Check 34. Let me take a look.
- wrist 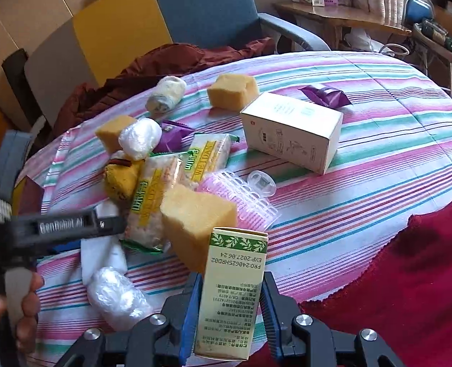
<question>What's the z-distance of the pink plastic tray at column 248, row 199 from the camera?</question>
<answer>178 millimetres</answer>
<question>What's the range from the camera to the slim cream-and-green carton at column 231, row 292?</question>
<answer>101 millimetres</answer>
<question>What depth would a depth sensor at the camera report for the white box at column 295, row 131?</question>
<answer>201 millimetres</answer>
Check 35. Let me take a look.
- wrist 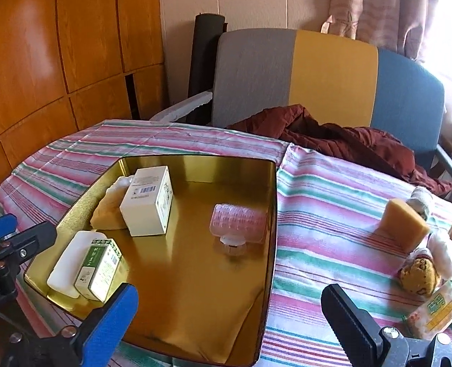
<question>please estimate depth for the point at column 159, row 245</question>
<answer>264 millimetres</answer>
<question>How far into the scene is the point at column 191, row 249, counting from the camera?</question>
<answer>258 millimetres</answer>
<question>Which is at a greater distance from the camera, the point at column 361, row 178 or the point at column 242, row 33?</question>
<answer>the point at column 242, row 33</answer>
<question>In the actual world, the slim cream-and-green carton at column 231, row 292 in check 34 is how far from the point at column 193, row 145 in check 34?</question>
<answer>192 millimetres</answer>
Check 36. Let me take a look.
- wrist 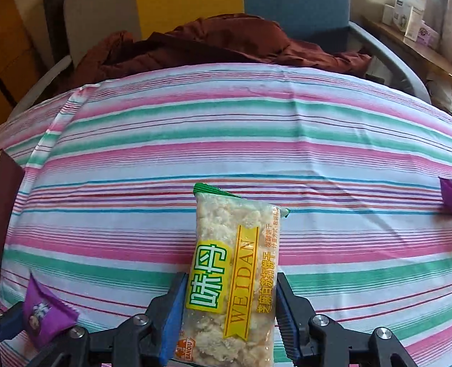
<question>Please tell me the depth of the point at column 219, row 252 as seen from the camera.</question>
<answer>106 millimetres</answer>
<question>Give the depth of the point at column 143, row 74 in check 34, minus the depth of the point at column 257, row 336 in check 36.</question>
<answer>422 millimetres</answer>
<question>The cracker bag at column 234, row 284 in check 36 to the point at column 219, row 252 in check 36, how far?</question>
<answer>18 millimetres</answer>
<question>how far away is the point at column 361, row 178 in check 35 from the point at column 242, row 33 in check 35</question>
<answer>909 millimetres</answer>
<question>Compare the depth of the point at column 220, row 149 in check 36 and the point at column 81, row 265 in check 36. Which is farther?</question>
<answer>the point at column 220, row 149 in check 36</answer>
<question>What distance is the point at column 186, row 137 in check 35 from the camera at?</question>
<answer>539 millimetres</answer>
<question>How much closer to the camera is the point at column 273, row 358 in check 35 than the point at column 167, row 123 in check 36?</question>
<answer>71 millimetres</answer>
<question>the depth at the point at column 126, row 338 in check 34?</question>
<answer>62 millimetres</answer>
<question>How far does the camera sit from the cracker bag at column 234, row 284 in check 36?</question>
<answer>97 millimetres</answer>
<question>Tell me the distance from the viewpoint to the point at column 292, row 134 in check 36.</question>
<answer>198 millimetres</answer>
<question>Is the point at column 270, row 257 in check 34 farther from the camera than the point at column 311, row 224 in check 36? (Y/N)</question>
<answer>Y</answer>
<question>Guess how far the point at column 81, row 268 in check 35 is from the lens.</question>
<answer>193 millimetres</answer>
